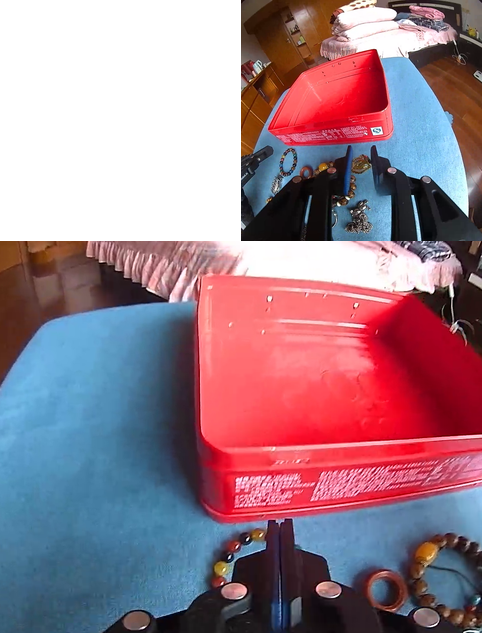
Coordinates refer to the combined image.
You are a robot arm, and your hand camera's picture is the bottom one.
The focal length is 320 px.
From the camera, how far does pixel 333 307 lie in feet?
1.05

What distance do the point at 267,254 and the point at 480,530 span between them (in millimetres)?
899

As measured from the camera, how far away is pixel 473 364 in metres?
0.23

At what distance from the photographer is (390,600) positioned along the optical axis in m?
0.15

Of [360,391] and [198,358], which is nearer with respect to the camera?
[198,358]

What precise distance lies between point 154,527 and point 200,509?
0.104ft

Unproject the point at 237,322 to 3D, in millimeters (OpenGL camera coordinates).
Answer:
(-6, 124, -326)

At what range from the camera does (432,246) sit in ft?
4.09

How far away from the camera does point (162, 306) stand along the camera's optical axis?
0.37 meters

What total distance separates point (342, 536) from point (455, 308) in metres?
2.18

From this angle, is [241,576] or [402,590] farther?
[402,590]

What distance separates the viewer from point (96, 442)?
0.22m

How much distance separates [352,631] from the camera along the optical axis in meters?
0.06

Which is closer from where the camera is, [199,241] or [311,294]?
[311,294]

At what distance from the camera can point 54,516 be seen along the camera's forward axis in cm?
17.9

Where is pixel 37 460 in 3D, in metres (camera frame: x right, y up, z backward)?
(-0.160, -0.017, -0.208)
